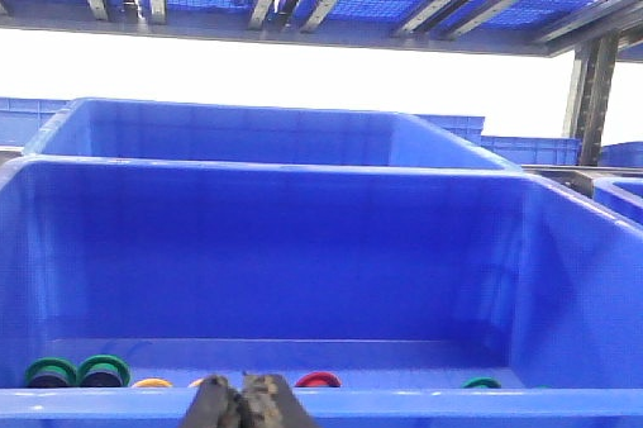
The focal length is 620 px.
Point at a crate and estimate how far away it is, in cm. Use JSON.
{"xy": [93, 127], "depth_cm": 75.8}
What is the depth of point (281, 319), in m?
0.551
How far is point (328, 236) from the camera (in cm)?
52.2
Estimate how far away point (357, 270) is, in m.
0.538
